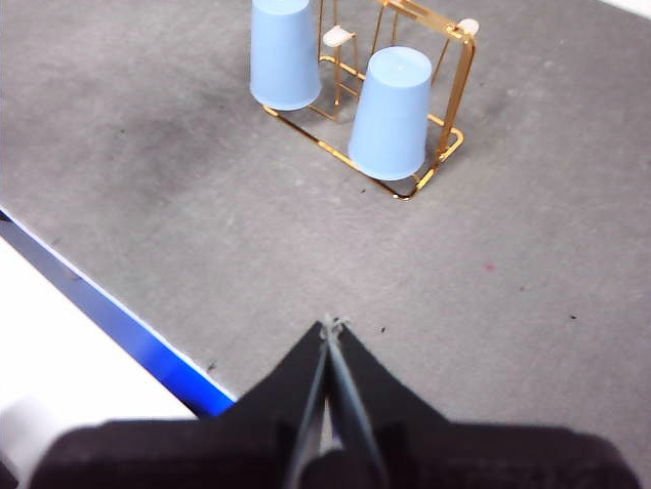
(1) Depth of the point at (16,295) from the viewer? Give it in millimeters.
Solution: Approximately 451 mm
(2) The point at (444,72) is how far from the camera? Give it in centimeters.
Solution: Approximately 61.2 cm
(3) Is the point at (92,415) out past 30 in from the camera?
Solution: No
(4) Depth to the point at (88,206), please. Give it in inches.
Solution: Approximately 19.7 in
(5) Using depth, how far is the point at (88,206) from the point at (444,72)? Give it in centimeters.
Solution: Approximately 46.6 cm
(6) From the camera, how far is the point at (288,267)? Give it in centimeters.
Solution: Approximately 47.1 cm
